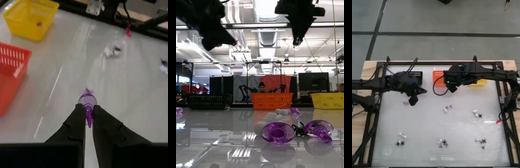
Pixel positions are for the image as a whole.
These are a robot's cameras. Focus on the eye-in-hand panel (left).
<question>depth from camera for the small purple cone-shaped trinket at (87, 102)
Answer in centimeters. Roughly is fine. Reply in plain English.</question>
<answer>The small purple cone-shaped trinket at (87, 102) has a depth from the camera of 11 centimeters.</answer>
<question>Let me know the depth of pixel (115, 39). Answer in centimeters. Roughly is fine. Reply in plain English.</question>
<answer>Pixel (115, 39) sits 53 centimeters from the camera.</answer>
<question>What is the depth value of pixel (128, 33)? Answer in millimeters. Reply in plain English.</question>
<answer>Seen from the camera, pixel (128, 33) lies at a depth of 562 millimeters.</answer>
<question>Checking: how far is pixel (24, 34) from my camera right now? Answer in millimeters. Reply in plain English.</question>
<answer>The z-distance from the camera to pixel (24, 34) is 411 millimeters.</answer>
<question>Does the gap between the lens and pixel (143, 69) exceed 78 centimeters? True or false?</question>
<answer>false</answer>
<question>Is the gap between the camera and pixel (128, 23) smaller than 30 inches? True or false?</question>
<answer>true</answer>
